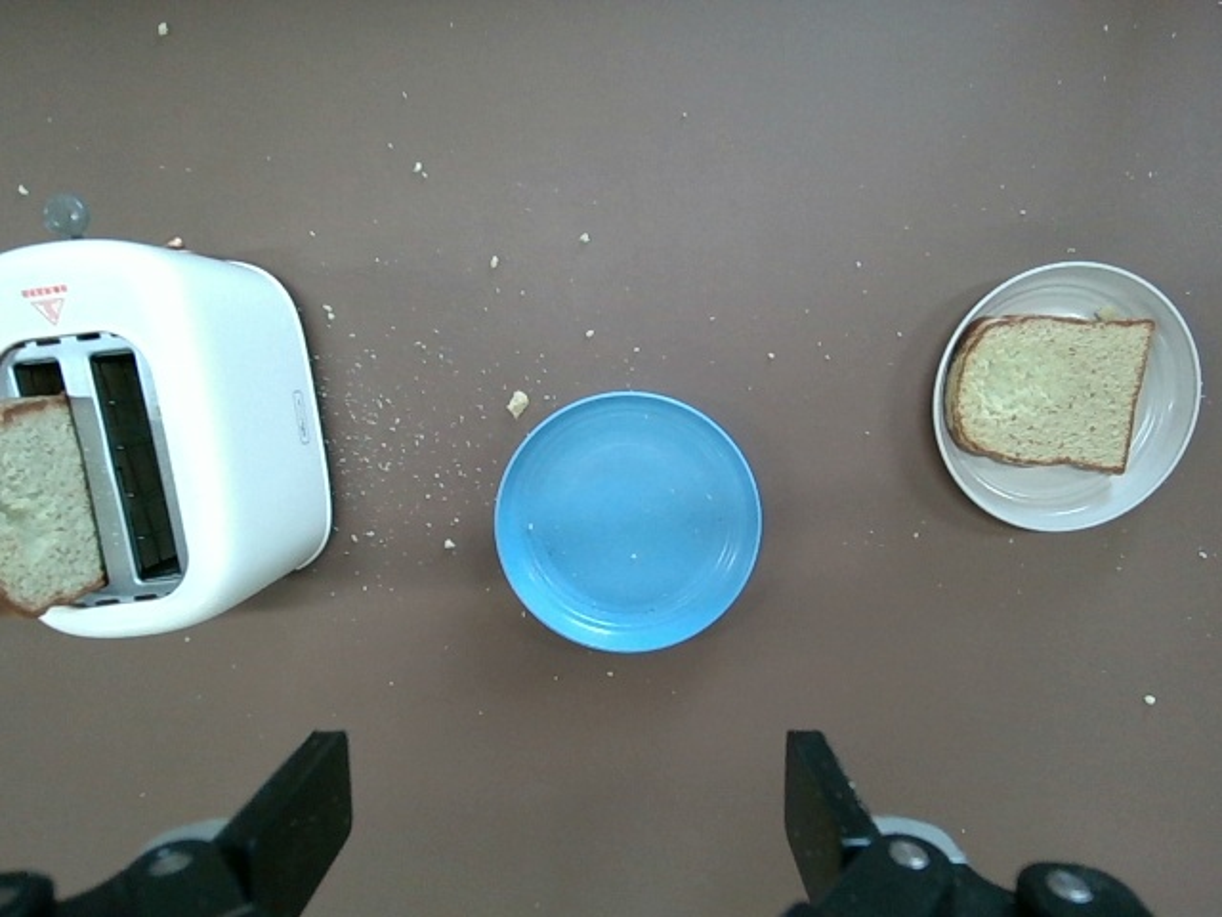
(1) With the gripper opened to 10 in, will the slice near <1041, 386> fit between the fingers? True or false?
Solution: True
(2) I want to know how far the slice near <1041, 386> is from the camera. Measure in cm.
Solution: 54.1 cm
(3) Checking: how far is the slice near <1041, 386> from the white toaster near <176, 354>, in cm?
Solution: 56.9 cm
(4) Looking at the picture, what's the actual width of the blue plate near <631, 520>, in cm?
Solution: 19.8 cm
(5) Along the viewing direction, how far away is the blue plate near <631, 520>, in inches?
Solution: 22.4 in
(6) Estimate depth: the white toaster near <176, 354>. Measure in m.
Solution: 0.397 m
